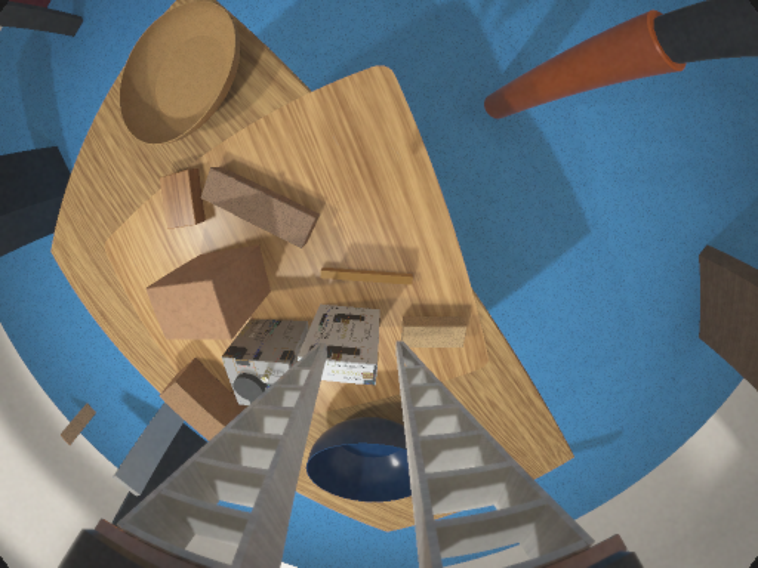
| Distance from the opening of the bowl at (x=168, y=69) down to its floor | 3.4 cm |
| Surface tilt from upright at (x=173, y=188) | 90° |
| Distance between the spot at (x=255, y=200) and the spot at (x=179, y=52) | 20.6 cm |
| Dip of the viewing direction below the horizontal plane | 67° |
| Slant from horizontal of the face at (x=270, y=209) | 0° |
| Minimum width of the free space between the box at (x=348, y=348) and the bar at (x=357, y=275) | 3.3 cm |
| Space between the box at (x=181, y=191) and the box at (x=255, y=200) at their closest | 1.2 cm |
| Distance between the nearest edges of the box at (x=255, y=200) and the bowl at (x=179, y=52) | 4.0 cm |
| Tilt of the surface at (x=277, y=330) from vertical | 0° |
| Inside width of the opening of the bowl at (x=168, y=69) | 15.2 cm |
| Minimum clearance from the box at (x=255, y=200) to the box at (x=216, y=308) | 2.5 cm |
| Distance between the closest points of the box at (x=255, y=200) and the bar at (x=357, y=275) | 2.9 cm |
